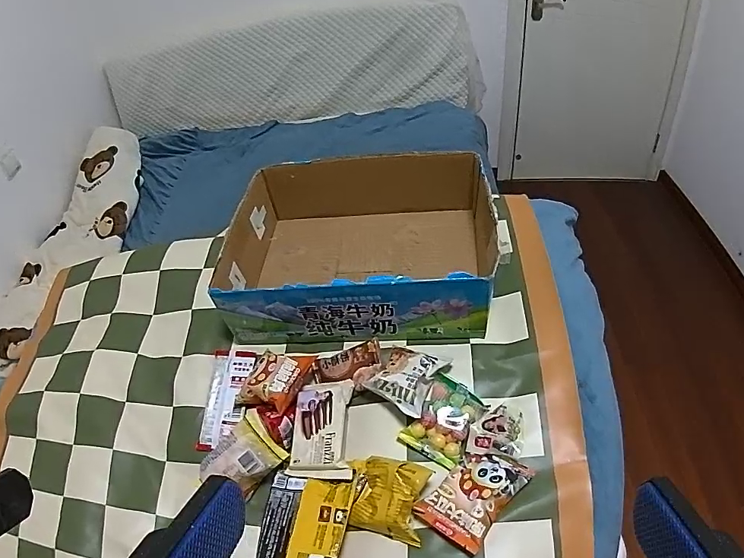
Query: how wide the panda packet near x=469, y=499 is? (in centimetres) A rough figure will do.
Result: 7 centimetres
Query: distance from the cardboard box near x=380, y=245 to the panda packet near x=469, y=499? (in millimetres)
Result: 389 millimetres
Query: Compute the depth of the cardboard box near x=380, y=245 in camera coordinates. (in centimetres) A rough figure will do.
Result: 67 centimetres
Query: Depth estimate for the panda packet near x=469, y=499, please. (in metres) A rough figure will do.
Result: 0.45 metres
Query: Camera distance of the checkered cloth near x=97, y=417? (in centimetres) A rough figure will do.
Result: 50 centimetres
